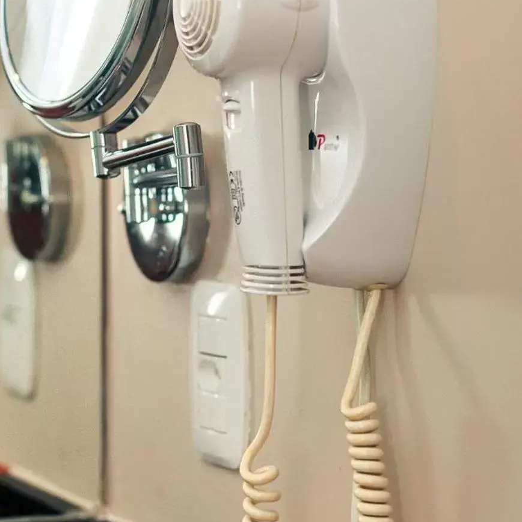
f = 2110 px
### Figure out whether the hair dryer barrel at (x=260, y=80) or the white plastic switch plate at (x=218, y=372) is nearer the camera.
The hair dryer barrel, it seems.

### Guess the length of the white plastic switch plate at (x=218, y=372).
Roughly 11.7 cm at its longest.

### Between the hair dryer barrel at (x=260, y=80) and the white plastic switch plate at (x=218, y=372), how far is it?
That's roughly 26.9 cm.

